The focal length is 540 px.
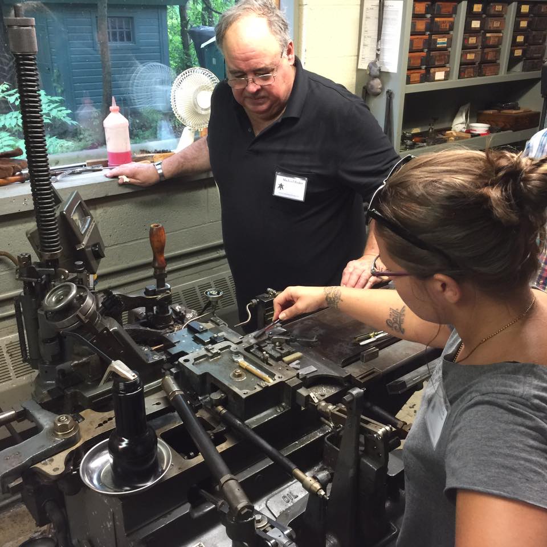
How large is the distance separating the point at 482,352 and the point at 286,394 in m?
0.44

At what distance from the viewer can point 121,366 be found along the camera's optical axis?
901 millimetres

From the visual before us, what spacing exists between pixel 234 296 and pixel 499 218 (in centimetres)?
232

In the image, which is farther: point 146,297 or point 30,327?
point 146,297

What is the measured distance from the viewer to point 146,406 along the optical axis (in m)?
1.14

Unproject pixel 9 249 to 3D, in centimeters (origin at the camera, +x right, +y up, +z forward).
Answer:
(-109, 10, 224)

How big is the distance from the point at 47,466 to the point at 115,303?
45 centimetres

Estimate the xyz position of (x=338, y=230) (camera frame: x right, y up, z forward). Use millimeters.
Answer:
(241, 160, 2020)

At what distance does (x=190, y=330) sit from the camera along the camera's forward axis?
4.43ft

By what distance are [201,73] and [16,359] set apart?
5.06ft

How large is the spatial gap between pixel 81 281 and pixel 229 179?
3.02ft

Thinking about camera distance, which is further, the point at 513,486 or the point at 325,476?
the point at 325,476

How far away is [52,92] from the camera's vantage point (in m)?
2.47

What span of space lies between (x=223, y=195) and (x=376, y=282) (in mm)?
754

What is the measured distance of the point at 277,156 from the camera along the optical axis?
193 cm

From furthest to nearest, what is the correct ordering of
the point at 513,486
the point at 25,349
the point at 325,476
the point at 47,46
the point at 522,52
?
the point at 522,52
the point at 47,46
the point at 25,349
the point at 325,476
the point at 513,486

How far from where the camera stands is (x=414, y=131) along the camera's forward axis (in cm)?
365

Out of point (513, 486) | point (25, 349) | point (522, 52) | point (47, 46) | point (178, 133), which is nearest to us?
point (513, 486)

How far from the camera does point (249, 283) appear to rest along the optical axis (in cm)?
214

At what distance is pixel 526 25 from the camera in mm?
3600

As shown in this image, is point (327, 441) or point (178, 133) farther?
point (178, 133)

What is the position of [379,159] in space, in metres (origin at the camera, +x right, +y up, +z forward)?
(0.36, 0.39, 1.86)

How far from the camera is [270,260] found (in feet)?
6.72
